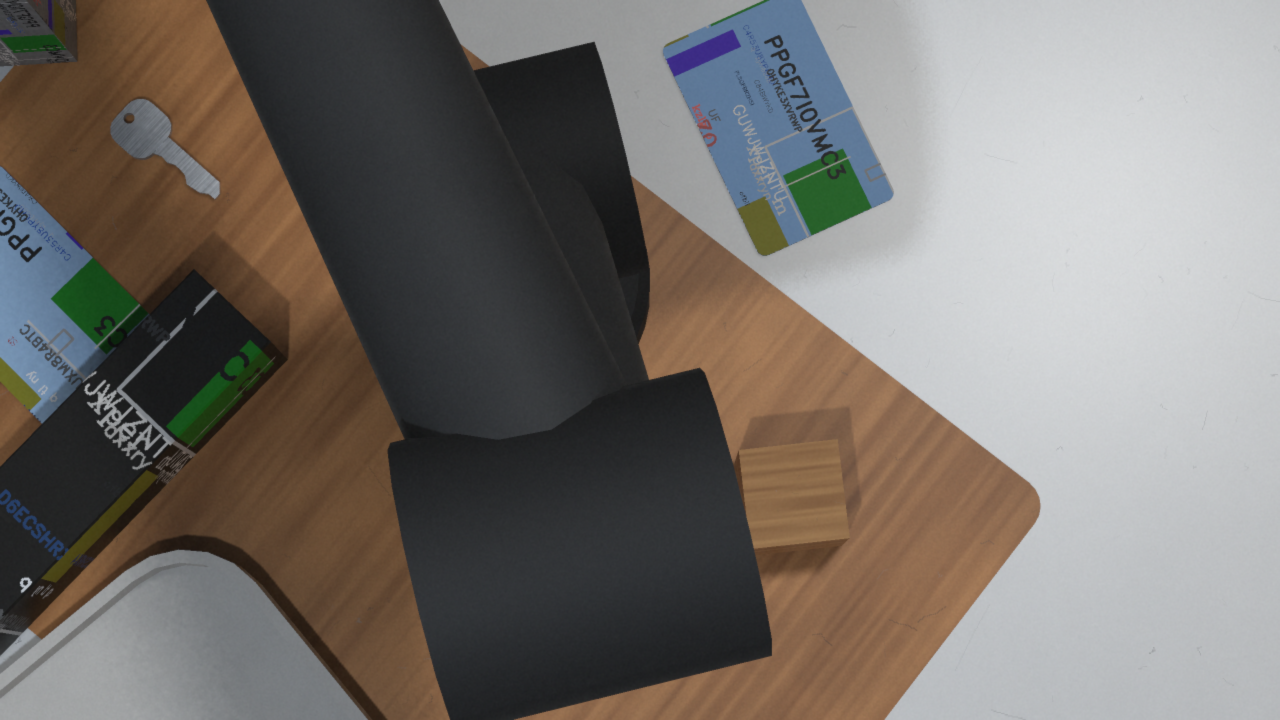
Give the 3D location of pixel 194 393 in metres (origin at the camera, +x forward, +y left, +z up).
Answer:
(0.846, 0.151, -0.011)

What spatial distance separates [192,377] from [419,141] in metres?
0.285

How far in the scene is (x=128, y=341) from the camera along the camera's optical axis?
84.9 cm

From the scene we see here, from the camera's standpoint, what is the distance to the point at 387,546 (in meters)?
0.881

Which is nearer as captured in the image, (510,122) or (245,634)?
(510,122)

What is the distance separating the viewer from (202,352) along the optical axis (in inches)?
33.40

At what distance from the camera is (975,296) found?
2.934 ft

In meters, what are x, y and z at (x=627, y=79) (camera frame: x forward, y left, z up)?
(0.906, 0.005, 0.102)

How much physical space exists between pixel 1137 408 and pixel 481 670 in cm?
40.3

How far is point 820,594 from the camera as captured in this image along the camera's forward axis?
878 millimetres

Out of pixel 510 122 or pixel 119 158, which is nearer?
pixel 510 122

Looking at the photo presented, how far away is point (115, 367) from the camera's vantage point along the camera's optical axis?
84.8 centimetres

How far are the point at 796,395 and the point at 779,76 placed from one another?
117mm

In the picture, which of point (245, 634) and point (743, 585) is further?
point (245, 634)

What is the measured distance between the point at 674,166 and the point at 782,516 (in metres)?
0.139

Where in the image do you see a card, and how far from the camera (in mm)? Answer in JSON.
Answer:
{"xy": [778, 123], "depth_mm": 903}

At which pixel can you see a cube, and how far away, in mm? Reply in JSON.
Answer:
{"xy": [793, 496], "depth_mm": 849}

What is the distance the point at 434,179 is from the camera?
58.3 centimetres

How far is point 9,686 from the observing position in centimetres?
86.3
